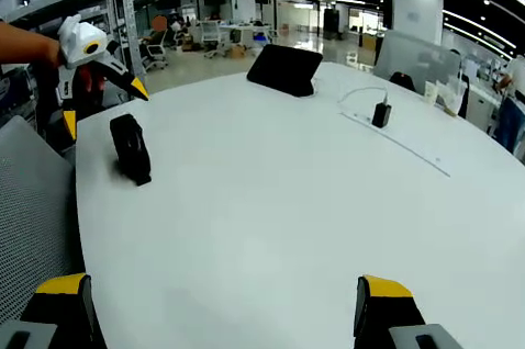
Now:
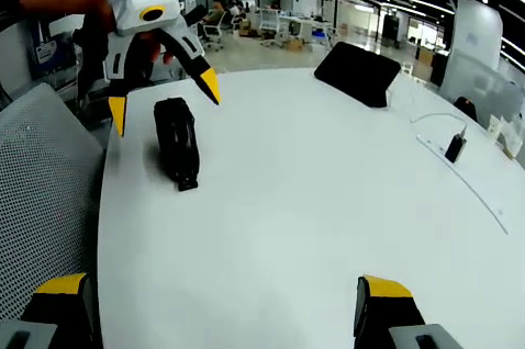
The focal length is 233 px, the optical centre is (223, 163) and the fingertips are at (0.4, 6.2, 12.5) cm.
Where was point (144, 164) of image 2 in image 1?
[107, 172]
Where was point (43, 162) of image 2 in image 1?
[26, 181]
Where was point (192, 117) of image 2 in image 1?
[140, 128]
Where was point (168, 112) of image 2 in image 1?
[121, 127]
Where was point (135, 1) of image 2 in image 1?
[81, 39]
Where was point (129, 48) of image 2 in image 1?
[73, 77]
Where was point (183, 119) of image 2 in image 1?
[133, 129]
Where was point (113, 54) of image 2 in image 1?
[63, 82]
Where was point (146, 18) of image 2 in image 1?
[88, 51]
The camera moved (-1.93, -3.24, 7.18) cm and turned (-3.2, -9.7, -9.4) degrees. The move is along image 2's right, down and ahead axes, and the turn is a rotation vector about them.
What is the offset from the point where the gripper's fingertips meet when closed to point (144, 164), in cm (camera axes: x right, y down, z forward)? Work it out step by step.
Match in image 1: (107, 172)
Lens distortion: significant, but it mostly cancels in the depth
Without the rotation = (107, 172) rotated by (3.2, 9.7, 9.4) degrees = (154, 144)
Parallax in y = 144 - 164 = -20 px
Pixels from centre = 144 - 163 = -19 px
Depth = (focal length × move down - pixels from centre × move ahead) / parallax = (233 × (-3.24) - (-19) × 7.18) / (-20) = (-754.92 - (-136.42)) / (-20) = -618.5 / (-20) = 30.9 cm
Right of the camera ≈ -11.0 cm
Down from the camera ≈ 0.1 cm
From the fingertips = (right, down, depth) - fingertips = (-11.0, 0.1, 30.9) - (0.4, 6.2, 12.5) = (-11.4, -6.1, 18.4) cm
Would closing now pinch that exact spot? no
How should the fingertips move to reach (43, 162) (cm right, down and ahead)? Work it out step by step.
Match in image 1: (26, 181)
Lens distortion: too large to triangulate
Depth by eye ≈ 21.9 cm
Right of the camera ≈ -21.8 cm
Down from the camera ≈ -0.1 cm
From the fingertips = (right, down, depth) - fingertips = (-21.8, -0.1, 21.9) - (0.4, 6.2, 12.5) = (-22.2, -6.3, 9.4) cm
Would closing now pinch that exact spot? no
